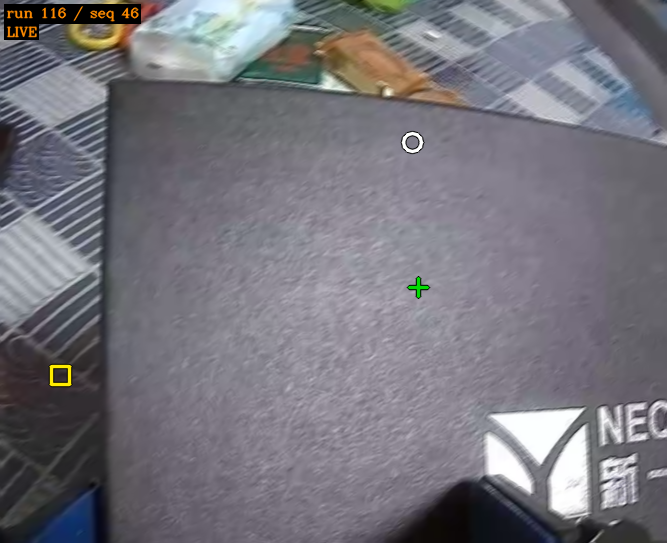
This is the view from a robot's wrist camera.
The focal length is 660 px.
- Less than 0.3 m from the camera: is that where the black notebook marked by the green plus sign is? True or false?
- true
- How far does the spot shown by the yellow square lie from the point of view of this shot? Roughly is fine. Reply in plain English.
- About 0.35 m.
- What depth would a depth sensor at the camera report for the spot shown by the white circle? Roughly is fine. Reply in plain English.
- Its depth is about 0.17 m.
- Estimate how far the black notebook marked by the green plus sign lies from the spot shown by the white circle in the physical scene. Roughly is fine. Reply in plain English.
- 0.04 m or so.
